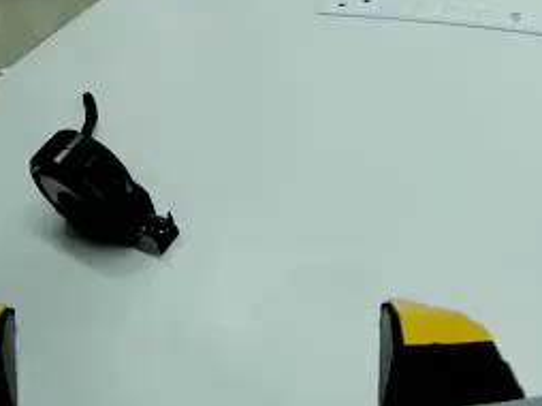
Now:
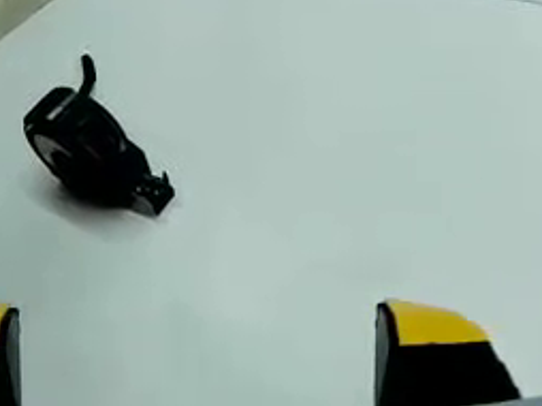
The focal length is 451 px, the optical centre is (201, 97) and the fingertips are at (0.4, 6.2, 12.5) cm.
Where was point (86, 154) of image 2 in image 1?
[92, 196]
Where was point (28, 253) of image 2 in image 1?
[33, 285]
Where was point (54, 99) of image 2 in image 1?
[60, 142]
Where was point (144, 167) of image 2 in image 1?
[149, 208]
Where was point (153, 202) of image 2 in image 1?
[158, 241]
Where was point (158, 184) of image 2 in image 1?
[163, 224]
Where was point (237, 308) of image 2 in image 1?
[240, 338]
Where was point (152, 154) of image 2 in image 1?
[155, 196]
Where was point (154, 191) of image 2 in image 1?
[159, 230]
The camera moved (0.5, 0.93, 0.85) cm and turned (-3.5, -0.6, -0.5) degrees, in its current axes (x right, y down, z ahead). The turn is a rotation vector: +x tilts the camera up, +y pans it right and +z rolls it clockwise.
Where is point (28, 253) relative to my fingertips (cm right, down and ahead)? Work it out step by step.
Match in image 1: (33, 285)
Lens distortion: too large to triangulate
Depth by eye ≈ 32.1 cm
Right of the camera ≈ -13.6 cm
Down from the camera ≈ 12.2 cm
From the fingertips = (right, down, depth) − fingertips = (-13.6, 12.2, 32.1) − (0.4, 6.2, 12.5) = (-14.0, 6.0, 19.6) cm
Would the fingertips close on that exact spot? no
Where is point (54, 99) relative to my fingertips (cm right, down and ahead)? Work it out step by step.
Match in image 1: (60, 142)
Lens distortion: too large to triangulate
Depth by eye ≈ 32.7 cm
Right of the camera ≈ -11.1 cm
Down from the camera ≈ 0.1 cm
From the fingertips = (right, down, depth) − fingertips = (-11.1, 0.1, 32.7) − (0.4, 6.2, 12.5) = (-11.5, -6.1, 20.2) cm
Would the fingertips close on that exact spot? no
